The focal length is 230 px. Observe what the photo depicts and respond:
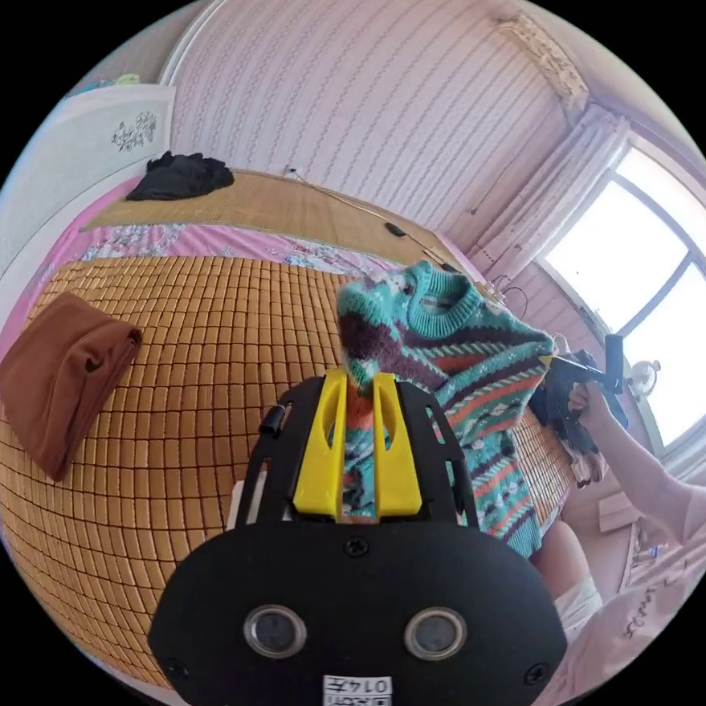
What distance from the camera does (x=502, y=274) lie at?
1.538m

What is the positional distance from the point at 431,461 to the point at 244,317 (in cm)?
39.4

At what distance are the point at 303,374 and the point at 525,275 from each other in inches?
77.37

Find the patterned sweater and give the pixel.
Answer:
(459, 378)

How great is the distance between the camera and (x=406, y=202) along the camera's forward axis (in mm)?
1396

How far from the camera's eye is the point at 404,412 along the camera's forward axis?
0.092 metres

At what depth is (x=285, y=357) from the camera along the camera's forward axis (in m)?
0.367

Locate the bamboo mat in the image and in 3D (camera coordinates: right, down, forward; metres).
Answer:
(177,426), at (-0.228, 0.089, 0.233)

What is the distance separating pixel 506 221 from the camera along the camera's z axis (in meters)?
1.445

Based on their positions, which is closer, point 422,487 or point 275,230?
point 422,487

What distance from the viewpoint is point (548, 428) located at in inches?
23.28

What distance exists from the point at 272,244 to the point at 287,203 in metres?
0.406

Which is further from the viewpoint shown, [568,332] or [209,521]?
[568,332]

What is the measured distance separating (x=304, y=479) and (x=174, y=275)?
0.509 m

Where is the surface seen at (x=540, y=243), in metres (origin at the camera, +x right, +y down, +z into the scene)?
(1.458, -0.901, 1.298)

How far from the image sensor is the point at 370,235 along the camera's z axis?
902 millimetres

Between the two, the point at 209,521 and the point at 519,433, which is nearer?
the point at 209,521

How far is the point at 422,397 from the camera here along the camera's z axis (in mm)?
99

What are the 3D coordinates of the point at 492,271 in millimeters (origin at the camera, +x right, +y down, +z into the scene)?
(1148, -701, 1603)
